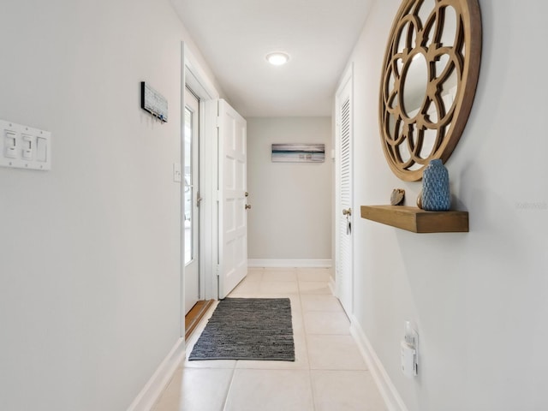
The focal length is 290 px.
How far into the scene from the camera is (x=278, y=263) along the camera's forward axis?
447 cm

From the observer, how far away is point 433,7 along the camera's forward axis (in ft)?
3.47

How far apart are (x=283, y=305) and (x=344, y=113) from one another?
75.9 inches

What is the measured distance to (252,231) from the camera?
450 cm

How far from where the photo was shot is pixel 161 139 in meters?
1.72

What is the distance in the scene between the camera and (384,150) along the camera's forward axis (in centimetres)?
152

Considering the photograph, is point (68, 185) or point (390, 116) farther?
point (390, 116)

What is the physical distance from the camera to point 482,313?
0.80 m

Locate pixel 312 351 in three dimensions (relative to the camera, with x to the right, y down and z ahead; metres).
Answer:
(0.27, 1.01, 2.04)

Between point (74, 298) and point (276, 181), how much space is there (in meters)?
3.62

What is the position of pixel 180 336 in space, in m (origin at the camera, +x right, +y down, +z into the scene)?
(-0.63, 0.87, 1.97)

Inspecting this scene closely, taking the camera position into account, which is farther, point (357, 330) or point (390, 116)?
point (357, 330)

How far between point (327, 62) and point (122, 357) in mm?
2636

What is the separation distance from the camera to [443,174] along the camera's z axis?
916 mm

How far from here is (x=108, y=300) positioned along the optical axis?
1.19m

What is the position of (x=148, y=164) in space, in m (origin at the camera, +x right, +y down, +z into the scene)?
(-0.66, -0.21, 1.56)

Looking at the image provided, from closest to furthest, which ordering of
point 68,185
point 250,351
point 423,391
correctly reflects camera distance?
point 68,185 < point 423,391 < point 250,351

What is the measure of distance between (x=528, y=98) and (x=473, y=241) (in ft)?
1.27

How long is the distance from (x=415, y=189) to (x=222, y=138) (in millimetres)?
2201

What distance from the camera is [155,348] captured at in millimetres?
1605

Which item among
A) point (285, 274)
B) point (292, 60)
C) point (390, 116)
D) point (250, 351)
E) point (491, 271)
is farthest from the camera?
point (285, 274)

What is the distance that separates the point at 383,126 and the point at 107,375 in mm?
1699

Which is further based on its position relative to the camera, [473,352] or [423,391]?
[423,391]
